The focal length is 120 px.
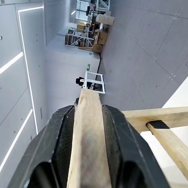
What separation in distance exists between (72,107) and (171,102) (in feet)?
1.102

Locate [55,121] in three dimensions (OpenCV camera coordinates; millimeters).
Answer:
(-23, 16, 68)

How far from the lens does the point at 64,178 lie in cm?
6.4

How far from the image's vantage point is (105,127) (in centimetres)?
9.0

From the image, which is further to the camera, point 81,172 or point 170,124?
point 170,124

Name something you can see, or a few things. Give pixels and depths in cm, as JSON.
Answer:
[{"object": "board", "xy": [88, 137], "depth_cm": 9.2}]

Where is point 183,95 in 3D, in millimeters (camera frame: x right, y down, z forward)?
(220, 4, 304)

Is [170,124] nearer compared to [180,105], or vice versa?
[170,124]

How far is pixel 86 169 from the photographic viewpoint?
7.3cm

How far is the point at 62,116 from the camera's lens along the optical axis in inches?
2.91

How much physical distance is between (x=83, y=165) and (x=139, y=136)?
0.041 meters

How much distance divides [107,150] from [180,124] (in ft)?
0.781

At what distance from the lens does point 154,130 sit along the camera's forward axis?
0.200m

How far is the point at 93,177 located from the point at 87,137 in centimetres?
2.7

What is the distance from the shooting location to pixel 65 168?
65 millimetres

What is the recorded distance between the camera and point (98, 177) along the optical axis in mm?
70

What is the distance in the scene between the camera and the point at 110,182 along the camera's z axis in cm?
6.8

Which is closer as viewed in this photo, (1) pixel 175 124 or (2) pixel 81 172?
(2) pixel 81 172
